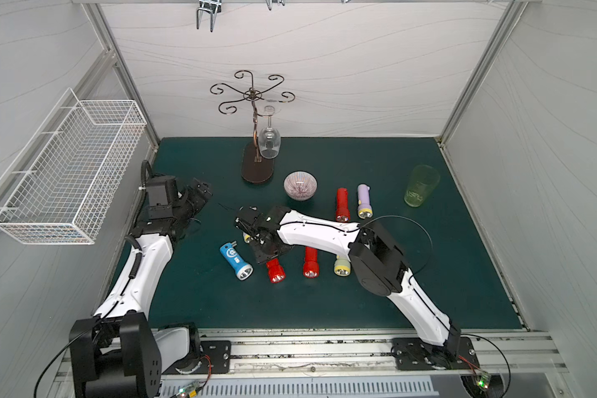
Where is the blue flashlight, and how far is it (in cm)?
(242, 270), 85.4 cm
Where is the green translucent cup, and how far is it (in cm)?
(425, 176), 98.4 cm
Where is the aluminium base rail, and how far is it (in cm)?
(503, 356), 68.1 cm
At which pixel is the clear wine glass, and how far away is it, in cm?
(268, 137), 90.8 cm
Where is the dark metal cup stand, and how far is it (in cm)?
(255, 97), 92.1 cm
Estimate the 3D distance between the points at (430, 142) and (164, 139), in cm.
109.9
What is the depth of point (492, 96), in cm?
99.8
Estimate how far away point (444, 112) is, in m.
1.182
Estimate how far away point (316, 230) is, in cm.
61.8
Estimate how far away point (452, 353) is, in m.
0.645
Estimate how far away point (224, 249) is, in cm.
90.7
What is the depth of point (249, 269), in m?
0.874
